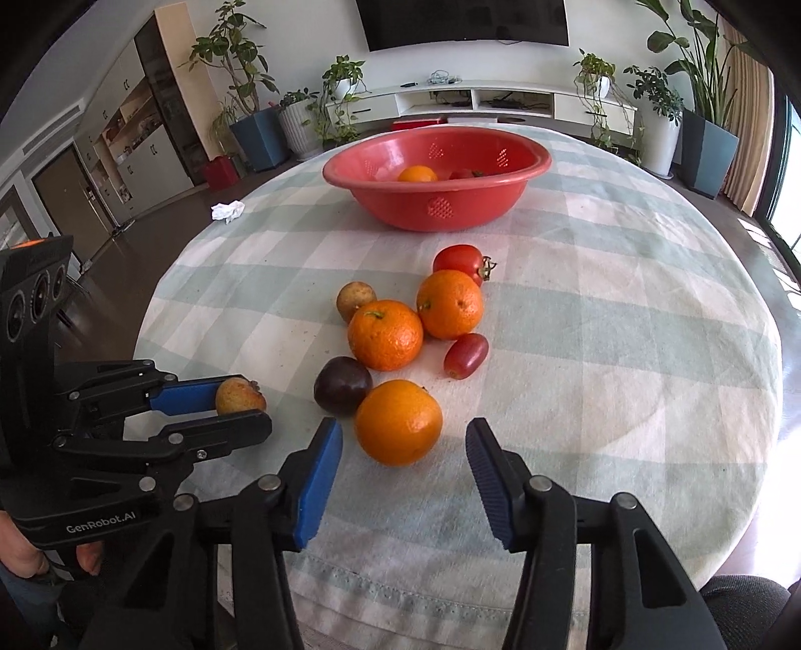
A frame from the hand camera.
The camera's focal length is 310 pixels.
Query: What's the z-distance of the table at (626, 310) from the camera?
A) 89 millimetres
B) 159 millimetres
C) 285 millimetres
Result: B) 159 millimetres
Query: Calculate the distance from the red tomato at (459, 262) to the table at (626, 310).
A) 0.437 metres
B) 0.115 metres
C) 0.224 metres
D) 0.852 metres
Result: B) 0.115 metres
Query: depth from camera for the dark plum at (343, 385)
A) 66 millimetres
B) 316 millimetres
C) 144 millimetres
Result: C) 144 millimetres
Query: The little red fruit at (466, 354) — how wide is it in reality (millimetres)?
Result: 17 millimetres
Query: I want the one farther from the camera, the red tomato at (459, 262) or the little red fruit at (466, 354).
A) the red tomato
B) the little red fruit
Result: A) the red tomato
